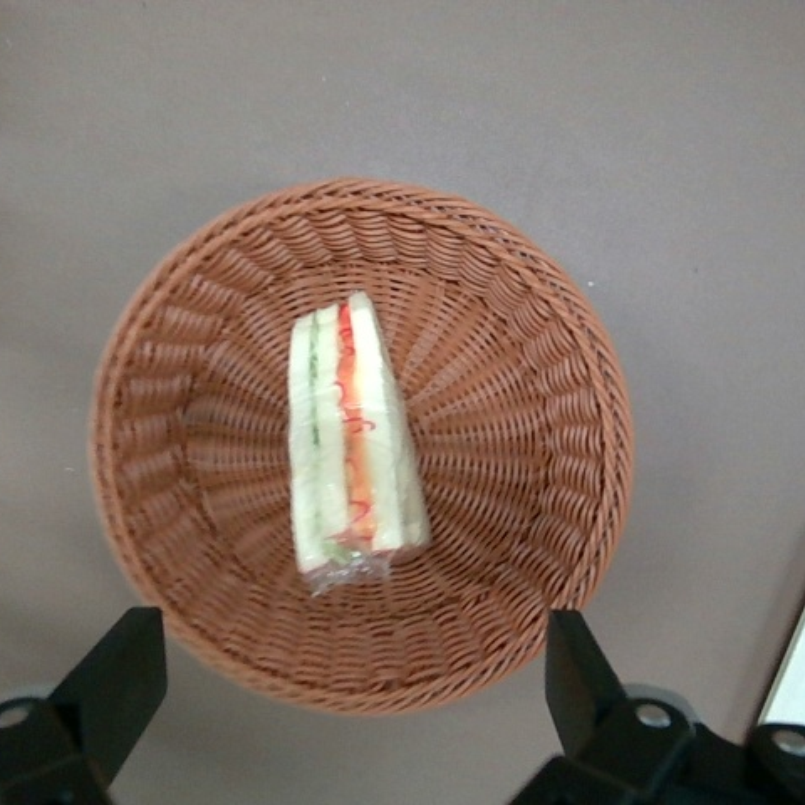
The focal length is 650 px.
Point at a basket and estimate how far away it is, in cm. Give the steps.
Position in the image: (507, 369)
Edge pixels: (93, 446), (631, 446)
Span in pixels = 631 - 93 = 538 px
Real span ~ 28.8 cm
Distance = focal length * real span / span in pixels = 650 * 28.8 / 538 = 34.8 cm
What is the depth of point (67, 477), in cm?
41.3
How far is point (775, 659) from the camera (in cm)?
41.5
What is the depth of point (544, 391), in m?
0.38
